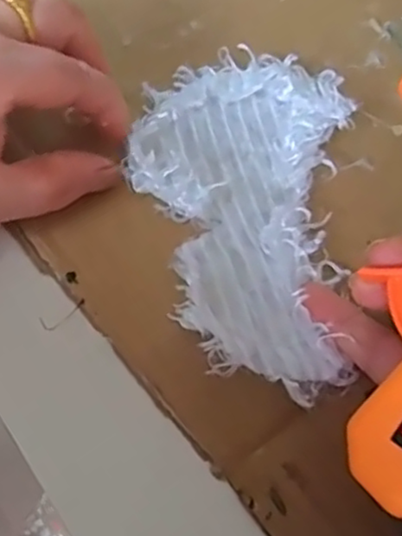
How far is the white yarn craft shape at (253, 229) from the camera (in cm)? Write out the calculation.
Edge pixels: (292, 56), (292, 400)
Physical size ≈ 13.0 cm
Size in the image = 400 − 56 = 344 px
Focal length ≈ 680 px
Depth = focal length × physical size ÷ size in the image = 680 × 13.0 ÷ 344 = 25.7 cm
